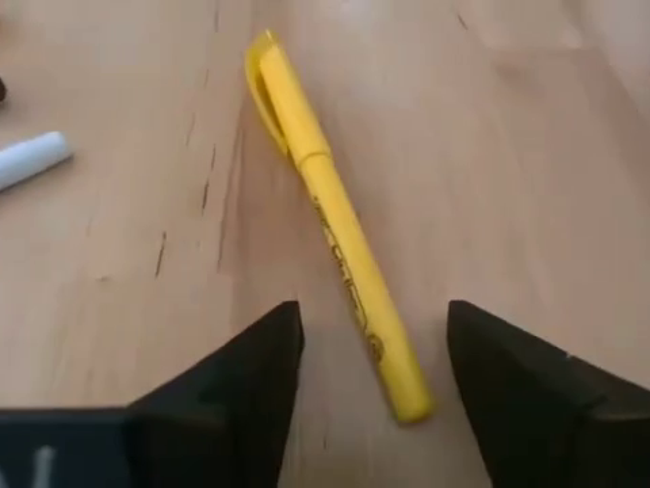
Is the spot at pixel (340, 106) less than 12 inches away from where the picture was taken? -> yep
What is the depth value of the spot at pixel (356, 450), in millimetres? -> 90 millimetres
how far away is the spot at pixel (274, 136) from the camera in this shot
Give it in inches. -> 5 inches
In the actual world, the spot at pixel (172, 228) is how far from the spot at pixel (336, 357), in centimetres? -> 5 centimetres
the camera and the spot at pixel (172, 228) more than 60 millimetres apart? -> yep
